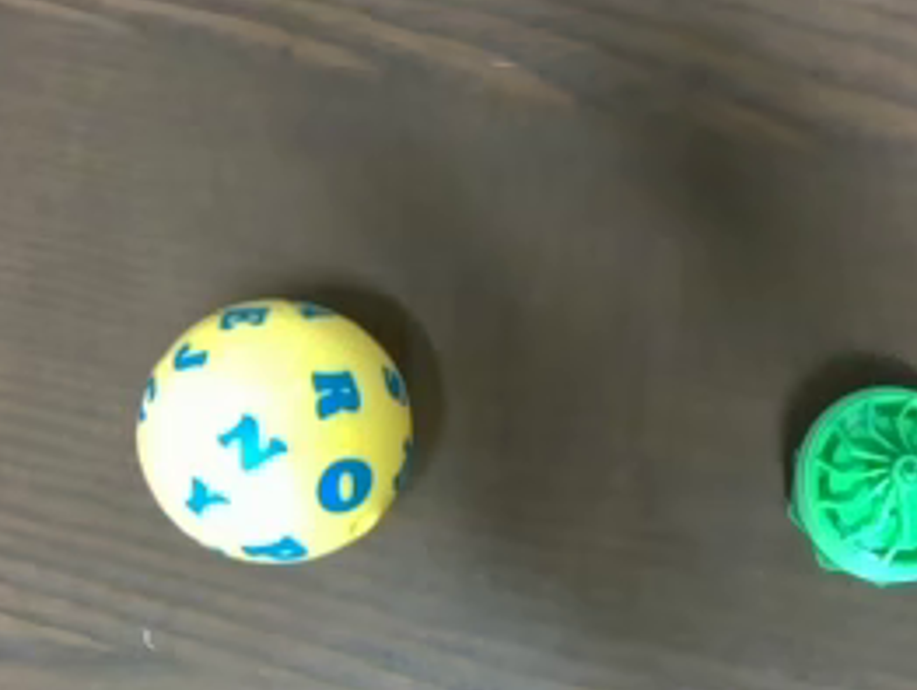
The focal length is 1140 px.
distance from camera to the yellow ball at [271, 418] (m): 0.257
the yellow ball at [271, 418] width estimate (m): 0.063
